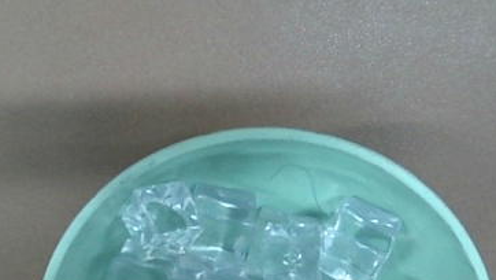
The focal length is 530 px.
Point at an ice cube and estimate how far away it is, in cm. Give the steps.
Location: (359, 235)
Endpoints: (340, 279), (373, 205)
Apparent span = √((373 − 340)² + (279 − 205)²) = 81 px
Real span ≈ 2.8 cm
Depth = focal length × real span ÷ apparent span = 530 × 2.8 ÷ 81 = 18.3 cm
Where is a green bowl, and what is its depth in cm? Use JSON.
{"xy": [302, 172], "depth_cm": 18.1}
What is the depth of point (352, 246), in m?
0.182
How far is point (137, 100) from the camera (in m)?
0.192
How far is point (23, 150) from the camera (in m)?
0.196
